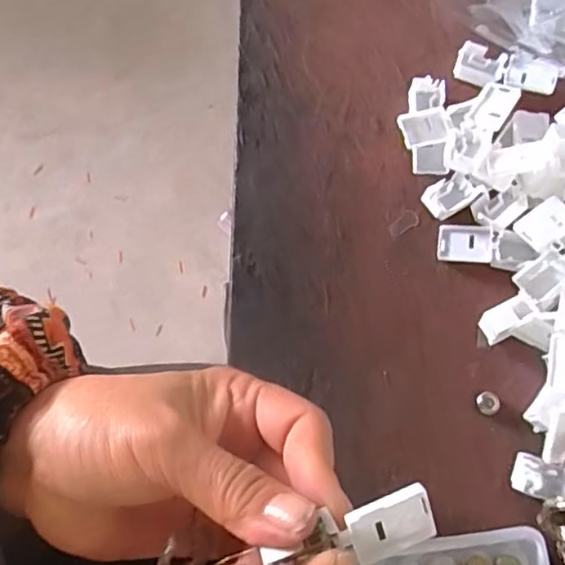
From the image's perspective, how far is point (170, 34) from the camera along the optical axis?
48.91 inches

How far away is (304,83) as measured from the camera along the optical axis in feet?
1.153

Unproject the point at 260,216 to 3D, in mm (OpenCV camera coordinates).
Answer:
(-12, -36, 327)

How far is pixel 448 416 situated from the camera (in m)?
0.300

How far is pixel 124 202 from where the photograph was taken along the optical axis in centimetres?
111.4

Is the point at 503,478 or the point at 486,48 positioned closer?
the point at 503,478

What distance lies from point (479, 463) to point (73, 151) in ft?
3.363

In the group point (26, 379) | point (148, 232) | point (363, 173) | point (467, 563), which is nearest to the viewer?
point (26, 379)

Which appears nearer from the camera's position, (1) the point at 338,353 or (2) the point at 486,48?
(1) the point at 338,353

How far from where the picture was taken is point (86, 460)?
8.10 inches

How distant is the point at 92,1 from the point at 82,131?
0.350m

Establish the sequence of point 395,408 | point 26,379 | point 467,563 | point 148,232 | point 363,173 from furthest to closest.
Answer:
point 148,232, point 363,173, point 395,408, point 467,563, point 26,379

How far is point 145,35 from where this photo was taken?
1246mm

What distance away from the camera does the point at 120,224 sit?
109.9cm

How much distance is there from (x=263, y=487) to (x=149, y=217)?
3.133 feet

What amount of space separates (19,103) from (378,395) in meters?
1.102

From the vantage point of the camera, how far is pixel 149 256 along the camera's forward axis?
107.8 centimetres

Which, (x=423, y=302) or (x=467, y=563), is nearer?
(x=467, y=563)

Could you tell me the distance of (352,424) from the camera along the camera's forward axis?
0.296m

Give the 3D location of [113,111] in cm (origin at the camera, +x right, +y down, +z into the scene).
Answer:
(-32.7, -33.0, 116.9)

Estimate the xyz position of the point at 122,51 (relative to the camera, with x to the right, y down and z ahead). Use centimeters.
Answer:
(-32.5, -46.9, 123.0)

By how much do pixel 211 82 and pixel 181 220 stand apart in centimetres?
29.5

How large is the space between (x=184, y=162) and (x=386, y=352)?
888 mm
